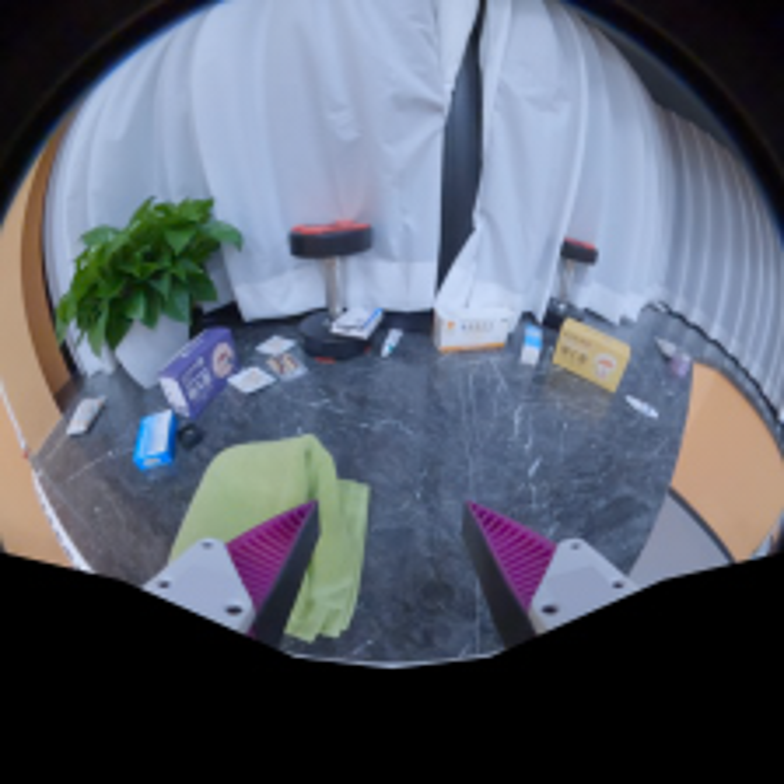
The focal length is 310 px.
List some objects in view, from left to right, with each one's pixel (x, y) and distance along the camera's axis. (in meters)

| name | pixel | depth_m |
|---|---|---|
| blue box | [155, 439] | 0.386 |
| small black object | [190, 435] | 0.420 |
| purple box | [201, 372] | 0.473 |
| green towel | [243, 488] | 0.302 |
| white packet | [250, 379] | 0.554 |
| small black object | [323, 344] | 0.588 |
| black red round stool | [323, 243] | 0.477 |
| white orange box | [488, 327] | 0.648 |
| small blue white box | [533, 337] | 0.640 |
| yellow box | [586, 351] | 0.563 |

